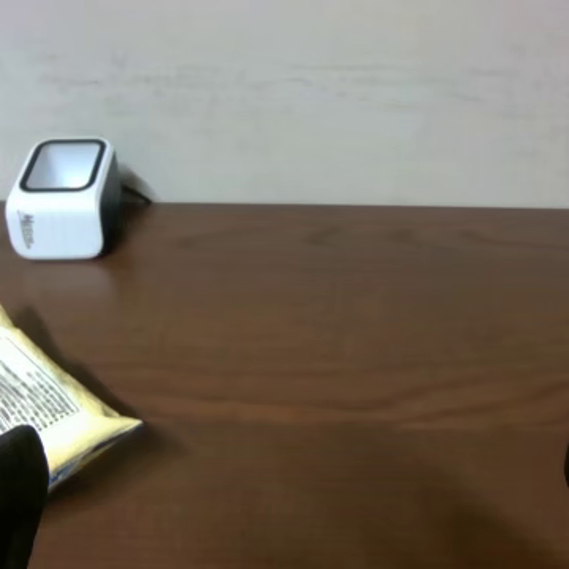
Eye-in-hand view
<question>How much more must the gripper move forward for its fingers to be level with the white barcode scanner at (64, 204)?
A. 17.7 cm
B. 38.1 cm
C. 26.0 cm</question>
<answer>B</answer>
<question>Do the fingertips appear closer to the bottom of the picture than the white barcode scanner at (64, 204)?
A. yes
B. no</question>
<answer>A</answer>
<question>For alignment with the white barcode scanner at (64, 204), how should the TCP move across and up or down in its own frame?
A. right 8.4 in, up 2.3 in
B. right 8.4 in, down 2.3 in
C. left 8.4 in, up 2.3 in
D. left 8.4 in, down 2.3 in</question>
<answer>D</answer>
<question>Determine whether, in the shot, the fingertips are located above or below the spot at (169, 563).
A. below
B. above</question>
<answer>B</answer>
